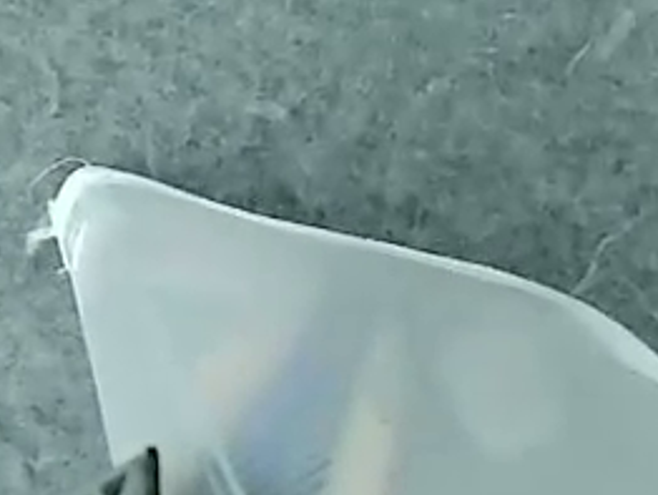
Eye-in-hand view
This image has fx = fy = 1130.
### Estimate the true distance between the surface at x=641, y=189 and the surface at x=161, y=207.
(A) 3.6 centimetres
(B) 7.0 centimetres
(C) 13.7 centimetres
C

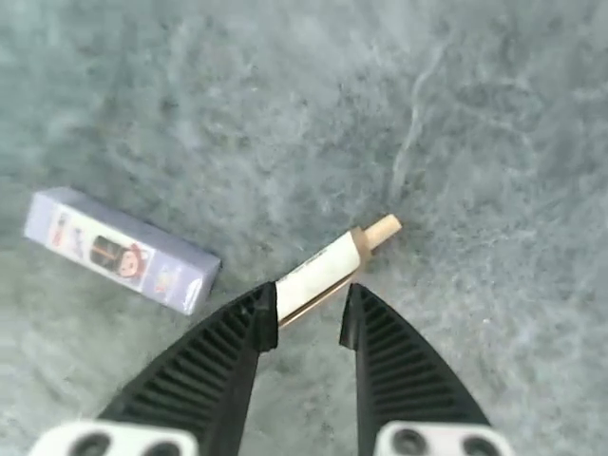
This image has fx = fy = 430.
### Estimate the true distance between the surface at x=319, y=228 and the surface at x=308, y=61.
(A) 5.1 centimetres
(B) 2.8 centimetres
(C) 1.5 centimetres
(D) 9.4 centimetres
A

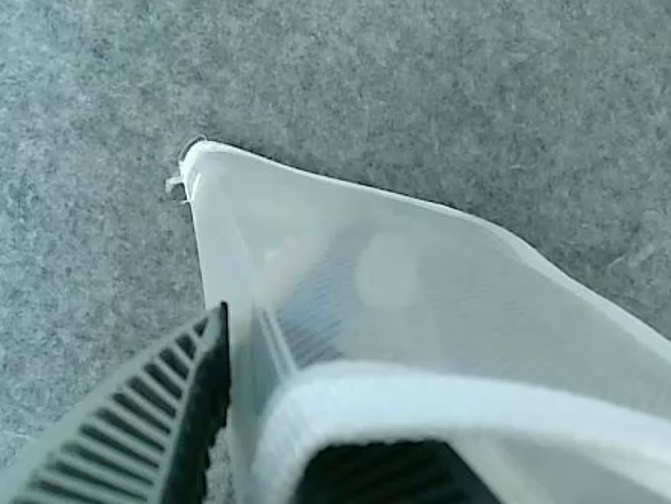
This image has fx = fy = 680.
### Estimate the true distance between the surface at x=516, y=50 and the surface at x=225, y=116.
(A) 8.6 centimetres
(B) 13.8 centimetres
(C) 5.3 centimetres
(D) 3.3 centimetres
B

